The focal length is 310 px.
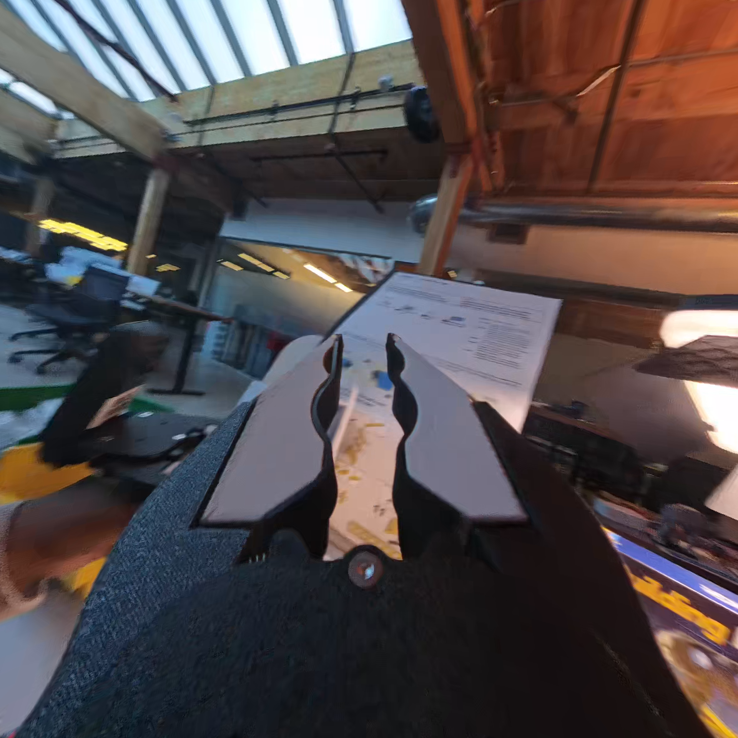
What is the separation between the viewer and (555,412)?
138.1 centimetres

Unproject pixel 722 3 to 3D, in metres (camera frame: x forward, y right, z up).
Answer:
(1.717, 1.957, 2.028)

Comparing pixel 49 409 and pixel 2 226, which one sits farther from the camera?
pixel 2 226

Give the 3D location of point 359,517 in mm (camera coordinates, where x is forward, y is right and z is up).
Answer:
(318, -10, -153)

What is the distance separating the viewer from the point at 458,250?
3922 millimetres

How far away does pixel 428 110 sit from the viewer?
2.46m

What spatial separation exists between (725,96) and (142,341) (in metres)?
3.40

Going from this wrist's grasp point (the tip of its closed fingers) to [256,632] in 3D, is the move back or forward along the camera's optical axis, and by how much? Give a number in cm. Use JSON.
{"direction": "back", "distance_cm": 10.8}

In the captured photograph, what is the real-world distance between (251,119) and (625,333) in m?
5.16

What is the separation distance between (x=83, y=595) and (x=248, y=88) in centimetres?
552.2

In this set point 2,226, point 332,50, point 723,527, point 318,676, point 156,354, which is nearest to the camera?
point 318,676

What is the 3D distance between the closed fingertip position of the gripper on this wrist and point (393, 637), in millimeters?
121

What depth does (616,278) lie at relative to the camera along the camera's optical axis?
3.19 meters

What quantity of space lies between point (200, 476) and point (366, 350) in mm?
381

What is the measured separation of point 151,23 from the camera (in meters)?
4.27

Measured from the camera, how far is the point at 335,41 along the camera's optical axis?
3457mm

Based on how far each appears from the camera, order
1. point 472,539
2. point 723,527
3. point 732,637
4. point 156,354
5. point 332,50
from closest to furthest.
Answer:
1. point 472,539
2. point 156,354
3. point 732,637
4. point 723,527
5. point 332,50

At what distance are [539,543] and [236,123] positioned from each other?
17.995 feet

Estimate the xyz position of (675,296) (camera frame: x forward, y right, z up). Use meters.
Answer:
(2.972, 2.938, 0.695)

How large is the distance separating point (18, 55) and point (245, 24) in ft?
8.27

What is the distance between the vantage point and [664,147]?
8.821ft

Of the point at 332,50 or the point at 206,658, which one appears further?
the point at 332,50

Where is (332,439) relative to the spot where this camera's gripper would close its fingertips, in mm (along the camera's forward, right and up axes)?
(218, -43, -99)

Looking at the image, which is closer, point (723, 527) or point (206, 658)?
point (206, 658)

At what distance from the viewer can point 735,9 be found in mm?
1717

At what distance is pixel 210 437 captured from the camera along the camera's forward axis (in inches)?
3.22

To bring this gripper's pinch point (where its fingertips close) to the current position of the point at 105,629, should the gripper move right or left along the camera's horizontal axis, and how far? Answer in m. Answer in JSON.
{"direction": "left", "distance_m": 0.041}
